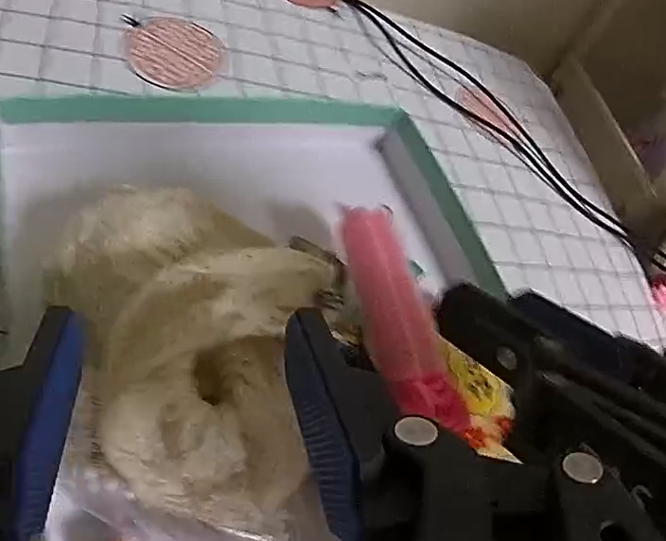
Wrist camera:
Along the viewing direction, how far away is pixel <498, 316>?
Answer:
17.3 cm
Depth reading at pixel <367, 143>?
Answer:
34.8 cm
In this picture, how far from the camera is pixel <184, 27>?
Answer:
34.1 cm
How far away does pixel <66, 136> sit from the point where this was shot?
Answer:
24.2 cm
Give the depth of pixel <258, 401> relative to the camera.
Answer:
16.8 cm
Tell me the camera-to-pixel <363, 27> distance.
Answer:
43.9 cm
